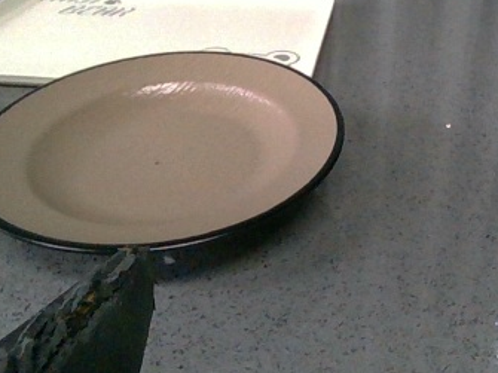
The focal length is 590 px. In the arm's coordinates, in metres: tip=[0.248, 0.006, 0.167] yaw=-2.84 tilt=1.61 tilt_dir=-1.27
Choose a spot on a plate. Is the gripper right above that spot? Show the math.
Plate: at (159, 152)
Going straight down, the gripper lands: below the image
Offset right in the image ≈ -0.128 m
Offset up in the image ≈ 0.269 m
Image right, in the arm's axes = (cos(yaw), sin(yaw)) = (cos(-2.84), sin(-2.84)) = (-0.955, -0.297)
Image up, in the arm's axes = (-sin(yaw), cos(yaw)) = (0.297, -0.955)
Move = offset right × image right + offset up × image up = -0.128 × (-0.955, -0.297) + 0.269 × (0.297, -0.955) = (0.202, -0.219) m
New position = tip + move = (0.248, 0.006) + (0.202, -0.219) = (0.450, -0.213) m
Distance to move = √(0.202² + (-0.219)²) = 0.298 m
Lined up (within 0.02 m)? 0.298 ≥ 0.02, so no
